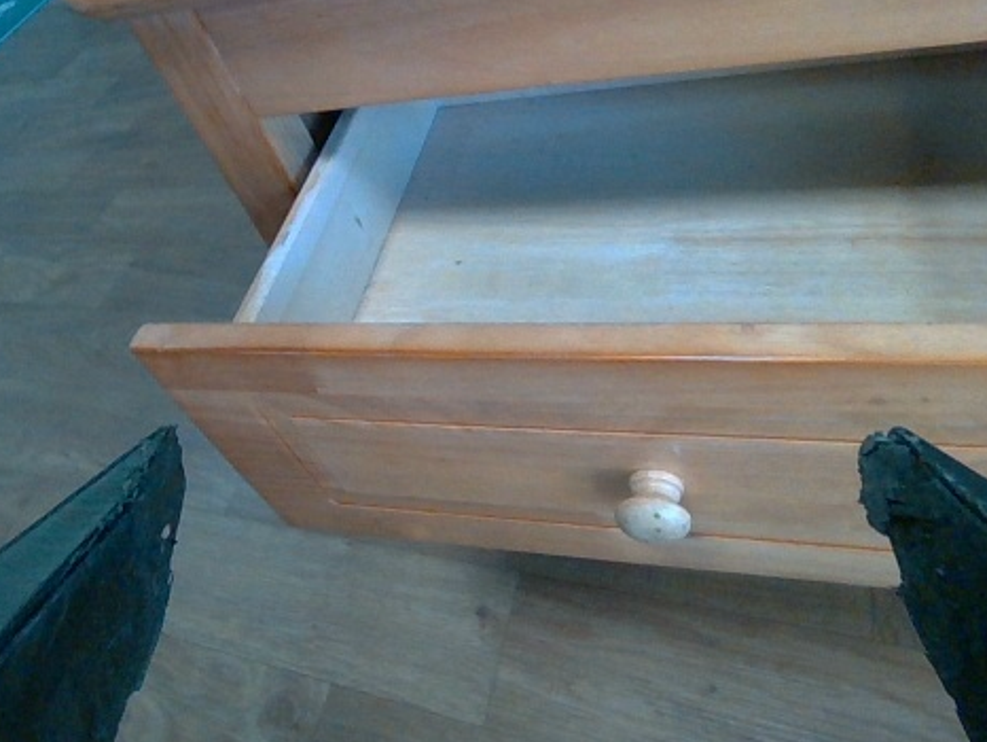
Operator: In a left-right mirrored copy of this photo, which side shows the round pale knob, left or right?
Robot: Left.
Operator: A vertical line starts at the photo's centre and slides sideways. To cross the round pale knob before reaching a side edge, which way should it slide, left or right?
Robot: Right.
